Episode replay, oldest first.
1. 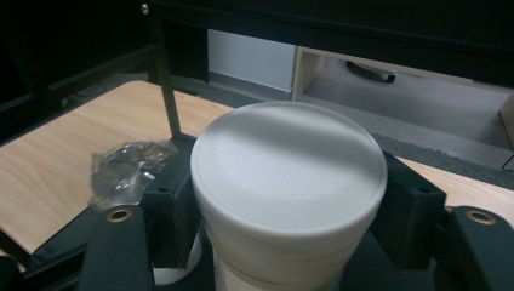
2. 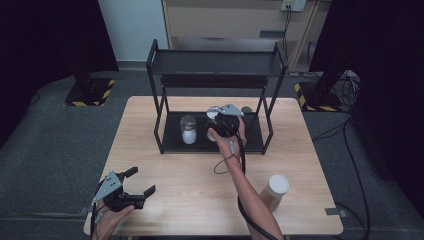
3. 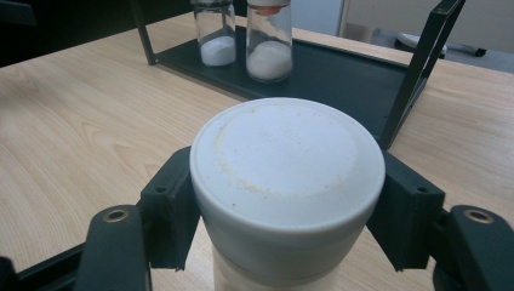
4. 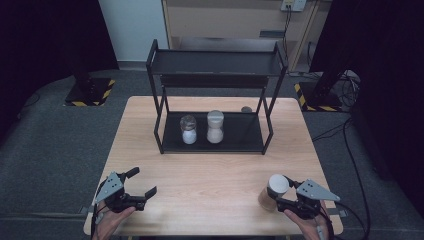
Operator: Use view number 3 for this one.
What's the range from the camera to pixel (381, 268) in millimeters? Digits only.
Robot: 224
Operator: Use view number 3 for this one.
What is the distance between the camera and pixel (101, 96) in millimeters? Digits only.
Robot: 456
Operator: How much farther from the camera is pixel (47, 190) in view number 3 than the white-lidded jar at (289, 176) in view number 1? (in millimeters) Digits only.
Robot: 222
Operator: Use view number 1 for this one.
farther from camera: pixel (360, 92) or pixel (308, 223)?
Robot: pixel (360, 92)
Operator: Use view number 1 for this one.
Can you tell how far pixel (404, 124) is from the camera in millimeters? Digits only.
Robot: 1629
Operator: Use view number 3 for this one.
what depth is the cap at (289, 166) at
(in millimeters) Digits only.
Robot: 77
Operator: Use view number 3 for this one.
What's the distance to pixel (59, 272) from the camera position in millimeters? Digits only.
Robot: 62
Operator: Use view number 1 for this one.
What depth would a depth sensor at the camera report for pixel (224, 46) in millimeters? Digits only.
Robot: 1769
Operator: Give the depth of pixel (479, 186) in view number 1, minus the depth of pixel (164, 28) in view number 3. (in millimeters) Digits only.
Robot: -392
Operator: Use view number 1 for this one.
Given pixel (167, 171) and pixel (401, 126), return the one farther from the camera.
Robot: pixel (401, 126)
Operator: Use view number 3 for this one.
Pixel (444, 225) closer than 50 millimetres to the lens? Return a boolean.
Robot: False
